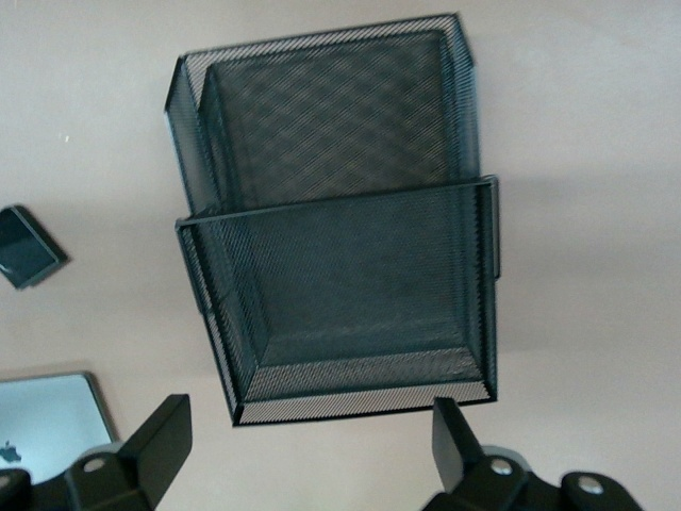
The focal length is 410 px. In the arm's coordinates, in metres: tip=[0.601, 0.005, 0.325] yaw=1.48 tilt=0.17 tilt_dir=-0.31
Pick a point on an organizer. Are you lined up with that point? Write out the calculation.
Organizer: pixel (338, 236)
Where the gripper would land: (341, 230)
Gap right in the picture ≈ -0.002 m
Gap up in the picture ≈ -0.007 m
Picture right, in the arm's axes = (cos(yaw), sin(yaw)) = (cos(1.48), sin(1.48)) = (0.091, 0.996)
Picture up, in the arm's axes = (-sin(yaw), cos(yaw)) = (-0.996, 0.091)
Move = gap right * picture right + gap up * picture up = -0.002 * (0.091, 0.996) + (-0.007) * (-0.996, 0.091) = (0.007, -0.003) m
Target = tip + move = (0.601, 0.005) + (0.007, -0.003) = (0.608, 0.002) m
Length of the move = sqrt(0.007^2 + (-0.003)^2) = 0.008 m
Lined up (within 0.02 m)? 0.008 < 0.02, so yes
